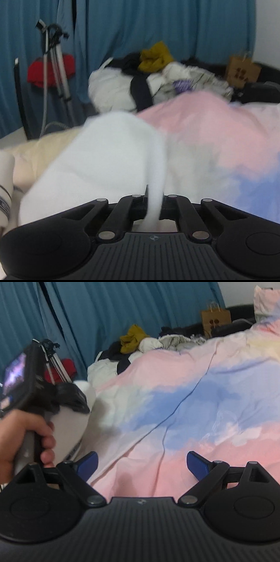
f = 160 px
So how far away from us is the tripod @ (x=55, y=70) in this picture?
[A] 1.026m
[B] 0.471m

[A] 1.026m

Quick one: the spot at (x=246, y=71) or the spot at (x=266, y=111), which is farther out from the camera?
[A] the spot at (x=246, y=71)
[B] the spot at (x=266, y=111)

[A] the spot at (x=246, y=71)

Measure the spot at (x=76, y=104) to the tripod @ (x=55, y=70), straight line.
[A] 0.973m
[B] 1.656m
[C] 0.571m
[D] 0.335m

[D] 0.335m

